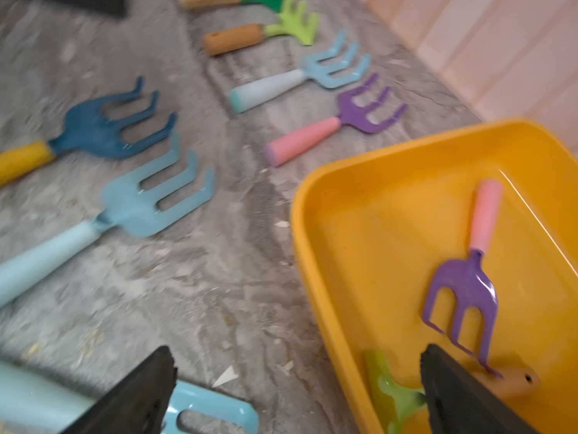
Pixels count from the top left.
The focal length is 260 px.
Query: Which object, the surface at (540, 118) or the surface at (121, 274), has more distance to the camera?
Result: surface at (540, 118)
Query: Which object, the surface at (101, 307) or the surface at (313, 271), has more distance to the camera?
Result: surface at (101, 307)
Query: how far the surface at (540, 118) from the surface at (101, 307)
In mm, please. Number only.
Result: 606
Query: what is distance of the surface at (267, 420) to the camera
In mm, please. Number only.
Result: 201
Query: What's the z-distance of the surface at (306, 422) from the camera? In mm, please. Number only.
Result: 204
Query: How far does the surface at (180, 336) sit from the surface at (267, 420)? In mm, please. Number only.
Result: 91
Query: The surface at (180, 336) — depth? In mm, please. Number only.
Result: 215
